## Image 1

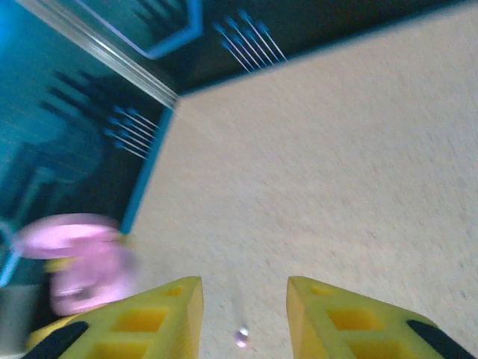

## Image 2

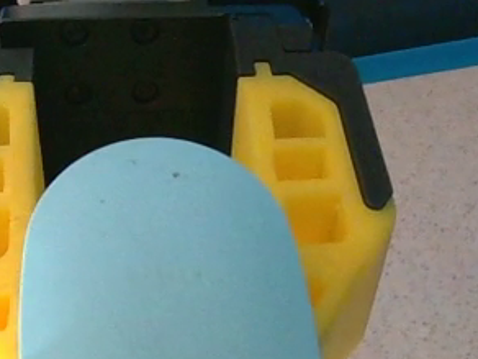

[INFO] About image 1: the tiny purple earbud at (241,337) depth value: 18 inches
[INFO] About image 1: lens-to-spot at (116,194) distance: 33 inches
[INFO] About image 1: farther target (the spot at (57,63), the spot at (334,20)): the spot at (57,63)
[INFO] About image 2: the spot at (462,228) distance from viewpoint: 22 inches
